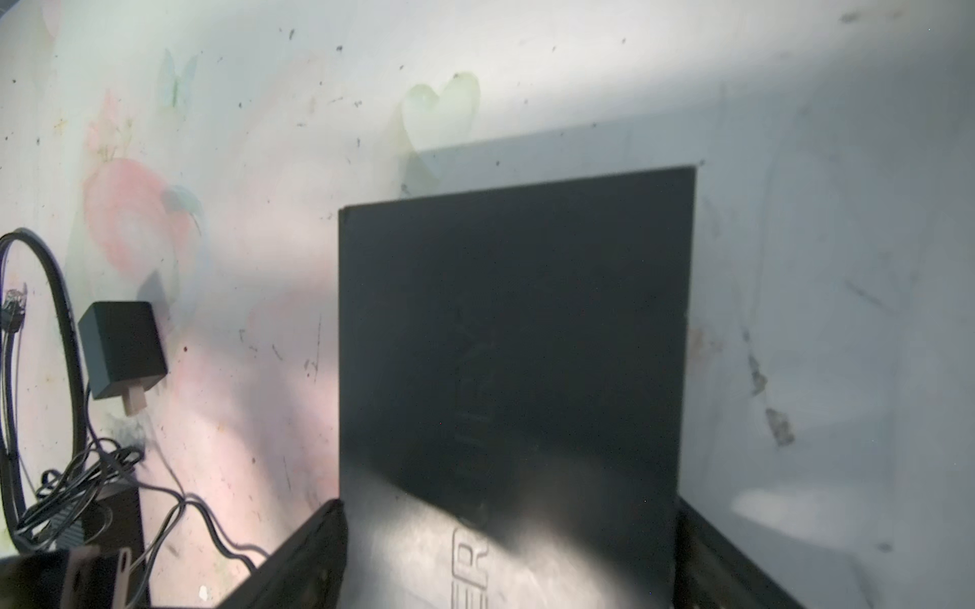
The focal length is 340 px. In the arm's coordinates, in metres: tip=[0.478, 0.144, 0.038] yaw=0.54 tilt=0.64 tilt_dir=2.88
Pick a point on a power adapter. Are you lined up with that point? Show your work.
Power adapter: pixel (123, 348)
Spot straight below the gripper: (524, 478)
Offset right in the image: about -0.251 m
Offset up in the image: about 0.032 m
Image right, in the arm's axes = (cos(yaw), sin(yaw)) = (cos(0.54), sin(0.54)) = (0.858, 0.514)
Image up, in the arm's axes = (-sin(yaw), cos(yaw)) = (-0.514, 0.858)
Move = offset right * image right + offset up * image up = -0.251 * (0.858, 0.514) + 0.032 * (-0.514, 0.858) = (-0.232, -0.102) m
New position = tip + move = (0.478, 0.144) + (-0.232, -0.102) = (0.246, 0.042) m
Length of the move = sqrt((-0.232)^2 + (-0.102)^2) = 0.253 m
Lined up (within 0.02 m)? 0.253 >= 0.02, so no
